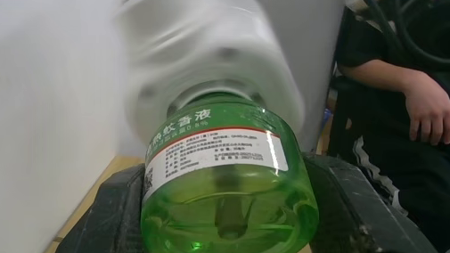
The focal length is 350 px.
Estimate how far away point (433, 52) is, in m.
0.24
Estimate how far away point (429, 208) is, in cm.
84.9
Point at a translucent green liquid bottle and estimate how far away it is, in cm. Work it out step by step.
Pixel: (253, 224)
Edges: (144, 183), (309, 183)
Size in pixels = 309 − 144 = 165 px
Physical size ≈ 3.7 cm
Distance = focal length × physical size ÷ size in pixels = 350 × 3.7 ÷ 165 = 7.8 cm
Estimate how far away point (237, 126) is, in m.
0.08
